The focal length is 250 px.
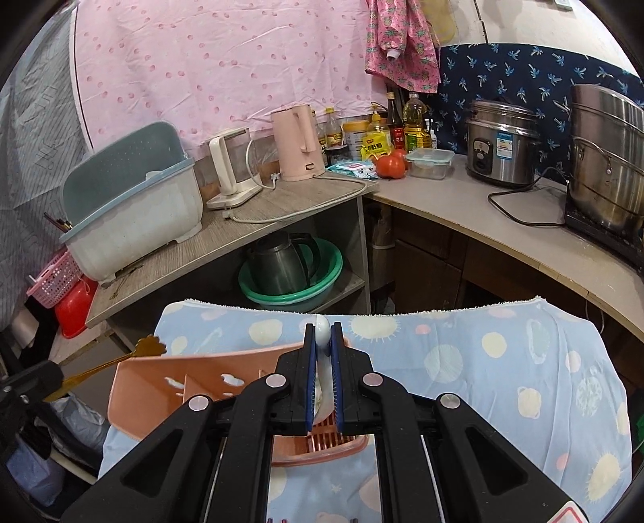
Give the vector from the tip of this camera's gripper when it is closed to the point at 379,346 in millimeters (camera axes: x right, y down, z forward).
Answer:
(65, 54, 153)

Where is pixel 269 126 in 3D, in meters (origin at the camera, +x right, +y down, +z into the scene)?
(-0.191, -0.502, 0.755)

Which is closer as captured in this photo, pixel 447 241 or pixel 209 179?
pixel 447 241

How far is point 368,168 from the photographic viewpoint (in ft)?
2.414

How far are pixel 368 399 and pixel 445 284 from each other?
73.8 centimetres

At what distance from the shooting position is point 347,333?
0.312 m

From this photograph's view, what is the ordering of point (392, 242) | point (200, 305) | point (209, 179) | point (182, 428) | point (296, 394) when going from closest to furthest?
point (182, 428) < point (296, 394) < point (200, 305) < point (209, 179) < point (392, 242)

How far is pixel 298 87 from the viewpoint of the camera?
0.737m

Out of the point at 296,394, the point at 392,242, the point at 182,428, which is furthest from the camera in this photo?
the point at 392,242

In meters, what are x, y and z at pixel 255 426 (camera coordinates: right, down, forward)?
(-0.019, 0.042, 0.057)

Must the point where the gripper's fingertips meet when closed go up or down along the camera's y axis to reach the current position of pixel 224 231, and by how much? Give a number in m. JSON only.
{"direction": "up", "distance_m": 0.126}

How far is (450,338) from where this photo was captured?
26.4 centimetres

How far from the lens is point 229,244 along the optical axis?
483 millimetres

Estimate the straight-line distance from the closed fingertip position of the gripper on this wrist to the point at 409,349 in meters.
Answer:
0.179

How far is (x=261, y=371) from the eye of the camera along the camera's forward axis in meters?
0.149

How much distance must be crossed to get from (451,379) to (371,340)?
109mm

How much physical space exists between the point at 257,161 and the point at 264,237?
0.298m

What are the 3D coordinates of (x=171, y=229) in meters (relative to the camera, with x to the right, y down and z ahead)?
(-0.359, -0.098, 0.503)

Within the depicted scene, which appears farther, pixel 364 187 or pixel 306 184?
pixel 306 184

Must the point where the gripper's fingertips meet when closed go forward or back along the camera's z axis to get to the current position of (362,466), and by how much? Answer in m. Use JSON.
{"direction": "forward", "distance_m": 0.052}

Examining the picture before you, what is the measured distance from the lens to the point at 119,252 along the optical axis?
43.9cm

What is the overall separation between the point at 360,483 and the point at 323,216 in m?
0.770

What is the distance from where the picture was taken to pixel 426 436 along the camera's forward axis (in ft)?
0.208

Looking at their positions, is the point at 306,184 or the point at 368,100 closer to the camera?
the point at 306,184

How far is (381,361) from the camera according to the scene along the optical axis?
0.267 m

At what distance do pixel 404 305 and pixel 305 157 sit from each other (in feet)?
2.199

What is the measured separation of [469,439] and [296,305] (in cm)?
66.0
